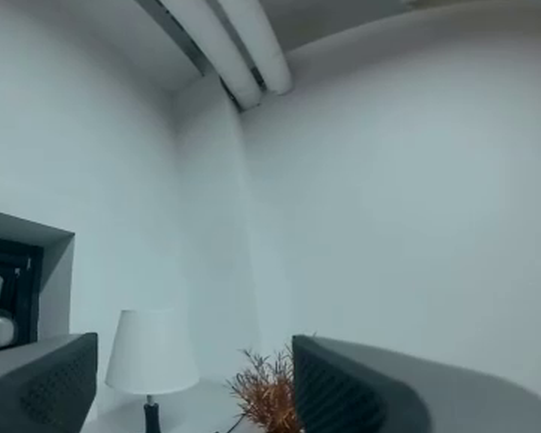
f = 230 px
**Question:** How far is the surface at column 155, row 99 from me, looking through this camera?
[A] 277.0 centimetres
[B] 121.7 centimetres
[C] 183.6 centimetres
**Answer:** [B]

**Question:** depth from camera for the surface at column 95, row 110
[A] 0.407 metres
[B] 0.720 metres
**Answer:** [B]

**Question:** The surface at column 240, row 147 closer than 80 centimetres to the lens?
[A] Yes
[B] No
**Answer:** [B]

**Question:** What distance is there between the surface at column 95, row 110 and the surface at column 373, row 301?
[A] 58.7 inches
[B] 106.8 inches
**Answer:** [A]

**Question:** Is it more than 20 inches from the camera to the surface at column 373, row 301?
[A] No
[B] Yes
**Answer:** [B]

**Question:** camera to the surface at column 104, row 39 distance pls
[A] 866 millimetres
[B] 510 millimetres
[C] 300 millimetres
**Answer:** [A]

